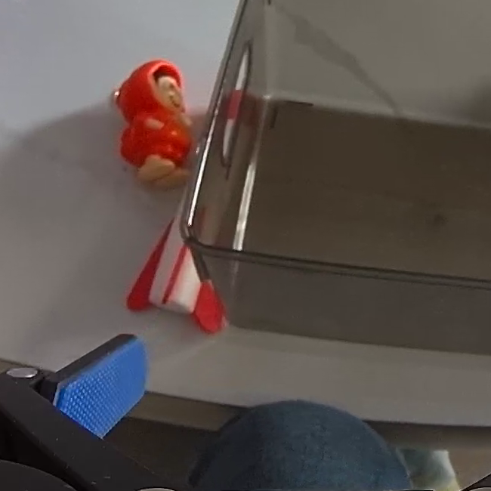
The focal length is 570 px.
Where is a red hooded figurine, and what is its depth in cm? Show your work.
Location: (155, 141)
Opposite edges: (123, 130), (188, 118)
Size in pixels = √((188 - 123)² + (130 - 118)²) = 66 px
True size ≈ 4.8 cm
Depth = focal length · true size / size in pixels = 570 · 4.8 / 66 = 41.5 cm
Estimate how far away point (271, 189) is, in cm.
41.3
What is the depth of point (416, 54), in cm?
40.0
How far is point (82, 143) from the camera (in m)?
0.416
